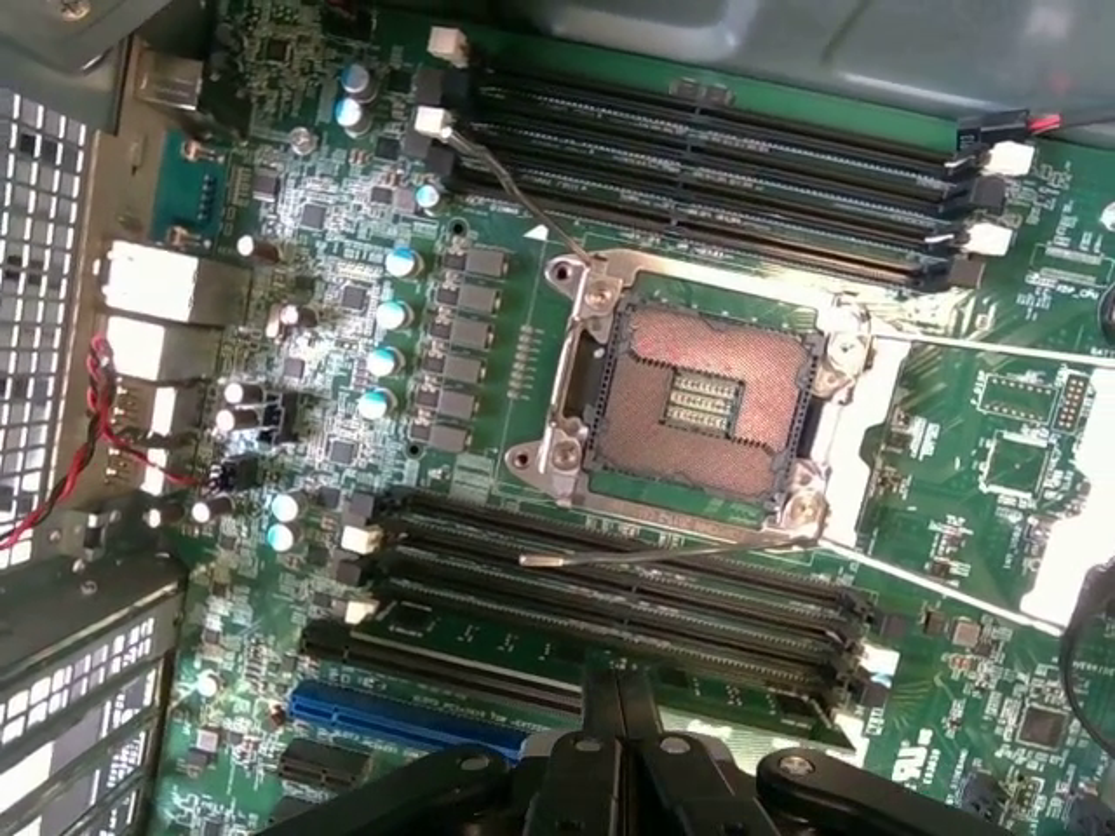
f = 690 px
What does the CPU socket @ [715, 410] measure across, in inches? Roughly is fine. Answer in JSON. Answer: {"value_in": 3}
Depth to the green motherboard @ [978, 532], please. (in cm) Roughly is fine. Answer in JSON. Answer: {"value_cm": 20}
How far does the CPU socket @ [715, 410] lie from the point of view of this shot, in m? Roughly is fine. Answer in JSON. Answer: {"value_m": 0.20}
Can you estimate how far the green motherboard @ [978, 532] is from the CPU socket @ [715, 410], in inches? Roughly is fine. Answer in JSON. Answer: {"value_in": 3}
